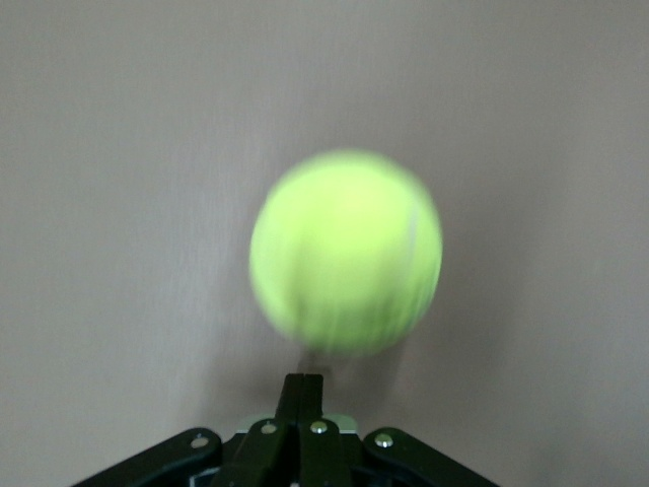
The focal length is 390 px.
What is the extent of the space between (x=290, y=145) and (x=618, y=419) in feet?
0.60

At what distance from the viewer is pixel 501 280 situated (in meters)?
0.17

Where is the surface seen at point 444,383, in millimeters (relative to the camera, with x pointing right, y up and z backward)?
(49, -57, -165)

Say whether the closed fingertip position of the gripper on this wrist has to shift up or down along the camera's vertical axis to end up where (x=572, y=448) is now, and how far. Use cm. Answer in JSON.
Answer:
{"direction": "down", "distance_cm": 2.4}

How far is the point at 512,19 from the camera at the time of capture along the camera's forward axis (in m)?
0.17

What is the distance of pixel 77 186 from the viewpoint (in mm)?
161

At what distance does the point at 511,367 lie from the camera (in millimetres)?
166

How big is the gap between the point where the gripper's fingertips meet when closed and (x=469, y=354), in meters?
0.07

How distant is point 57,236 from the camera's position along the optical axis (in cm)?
16.0

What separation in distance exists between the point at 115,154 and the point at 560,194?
189 mm

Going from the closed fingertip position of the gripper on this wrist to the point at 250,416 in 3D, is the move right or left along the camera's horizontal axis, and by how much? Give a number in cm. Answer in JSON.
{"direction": "left", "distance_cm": 2.1}

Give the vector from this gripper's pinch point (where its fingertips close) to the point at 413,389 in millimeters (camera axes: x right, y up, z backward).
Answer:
(46, 3, 0)

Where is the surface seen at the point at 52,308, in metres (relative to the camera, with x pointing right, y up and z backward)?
(-0.113, -0.025, -0.159)

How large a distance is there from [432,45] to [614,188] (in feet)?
0.33

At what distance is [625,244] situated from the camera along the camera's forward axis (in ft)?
0.55

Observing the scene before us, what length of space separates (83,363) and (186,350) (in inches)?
1.65

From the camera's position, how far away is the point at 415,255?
0.512 ft

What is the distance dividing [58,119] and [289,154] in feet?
0.32

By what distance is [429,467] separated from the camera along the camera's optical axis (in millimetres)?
98

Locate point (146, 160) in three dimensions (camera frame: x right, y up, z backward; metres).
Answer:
(-0.075, 0.036, -0.162)

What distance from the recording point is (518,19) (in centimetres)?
16.9

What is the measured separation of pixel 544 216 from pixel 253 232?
124 millimetres
